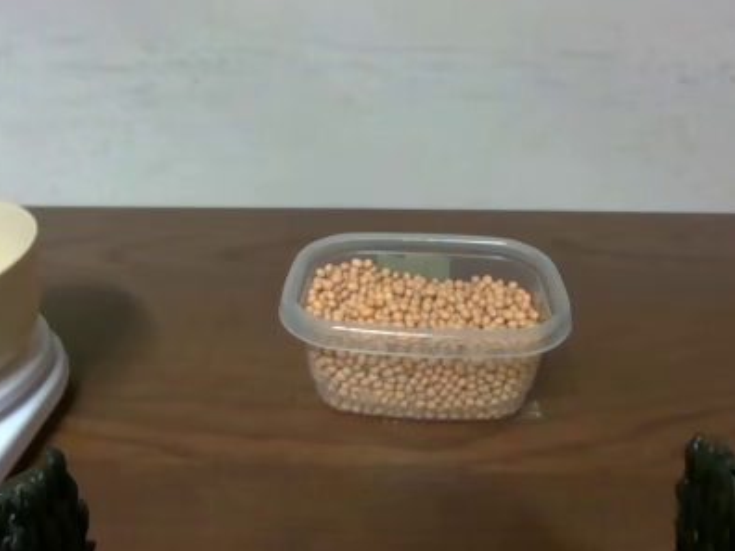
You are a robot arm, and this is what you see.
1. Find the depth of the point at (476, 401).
The point at (476, 401) sits about 334 mm away.
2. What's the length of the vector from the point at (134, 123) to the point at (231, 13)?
~143 mm
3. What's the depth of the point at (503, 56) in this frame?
The point at (503, 56) sits about 556 mm away.
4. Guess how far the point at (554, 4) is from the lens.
It's roughly 536 mm from the lens.
